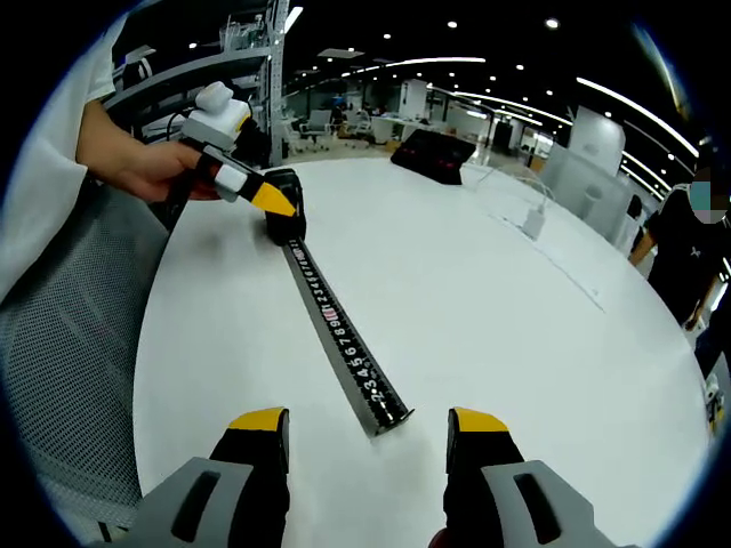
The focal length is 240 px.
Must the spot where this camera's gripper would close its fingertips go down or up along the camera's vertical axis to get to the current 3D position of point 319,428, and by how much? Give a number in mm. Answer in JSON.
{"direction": "down", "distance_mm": 28}

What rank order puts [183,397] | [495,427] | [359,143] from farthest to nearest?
[359,143]
[183,397]
[495,427]

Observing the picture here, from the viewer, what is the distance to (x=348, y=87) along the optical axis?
13.349 feet

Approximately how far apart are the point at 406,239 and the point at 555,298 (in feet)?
0.716

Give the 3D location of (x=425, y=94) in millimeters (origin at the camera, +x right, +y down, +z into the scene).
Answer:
(1295, -4406, 4038)

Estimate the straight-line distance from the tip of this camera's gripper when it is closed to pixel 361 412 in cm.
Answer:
3.0

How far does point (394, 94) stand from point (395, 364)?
6270 millimetres

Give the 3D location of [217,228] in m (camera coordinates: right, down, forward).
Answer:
(-0.241, -0.096, 0.325)

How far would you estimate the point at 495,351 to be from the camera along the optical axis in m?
0.185

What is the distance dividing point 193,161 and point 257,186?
0.083 metres

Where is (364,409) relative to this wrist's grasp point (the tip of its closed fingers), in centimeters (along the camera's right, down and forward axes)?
(-0.6, 1.9, 2.3)

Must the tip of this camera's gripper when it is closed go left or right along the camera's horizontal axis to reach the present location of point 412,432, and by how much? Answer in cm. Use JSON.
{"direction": "right", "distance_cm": 2.5}

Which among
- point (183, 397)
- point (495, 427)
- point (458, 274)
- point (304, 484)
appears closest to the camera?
point (495, 427)

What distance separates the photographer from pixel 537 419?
135 millimetres

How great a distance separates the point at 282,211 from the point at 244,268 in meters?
0.079

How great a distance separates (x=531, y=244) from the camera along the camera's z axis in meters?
0.345

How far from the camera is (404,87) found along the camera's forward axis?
3.954 m

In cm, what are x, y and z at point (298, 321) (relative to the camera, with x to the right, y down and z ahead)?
(-6.0, 2.8, 20.3)

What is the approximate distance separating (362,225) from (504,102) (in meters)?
6.163

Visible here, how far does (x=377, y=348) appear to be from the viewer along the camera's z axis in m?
0.188

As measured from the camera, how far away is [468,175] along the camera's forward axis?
639mm

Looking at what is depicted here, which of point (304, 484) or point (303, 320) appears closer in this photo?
point (304, 484)

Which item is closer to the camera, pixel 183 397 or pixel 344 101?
pixel 183 397

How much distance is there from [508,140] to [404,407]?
6.089m

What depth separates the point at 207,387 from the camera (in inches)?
5.67

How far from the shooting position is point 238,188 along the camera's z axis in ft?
0.687

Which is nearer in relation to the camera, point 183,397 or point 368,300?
point 183,397
